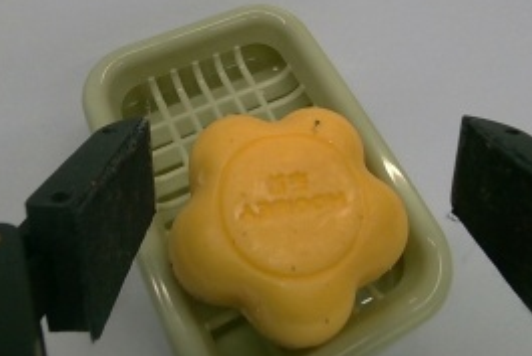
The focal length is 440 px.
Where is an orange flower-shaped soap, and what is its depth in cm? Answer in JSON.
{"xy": [290, 226], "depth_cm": 10.9}
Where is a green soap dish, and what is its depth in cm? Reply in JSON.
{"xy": [237, 63], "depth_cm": 17.5}
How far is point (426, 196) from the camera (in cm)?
17.2
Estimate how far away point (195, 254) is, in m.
0.108
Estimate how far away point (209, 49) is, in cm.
16.7
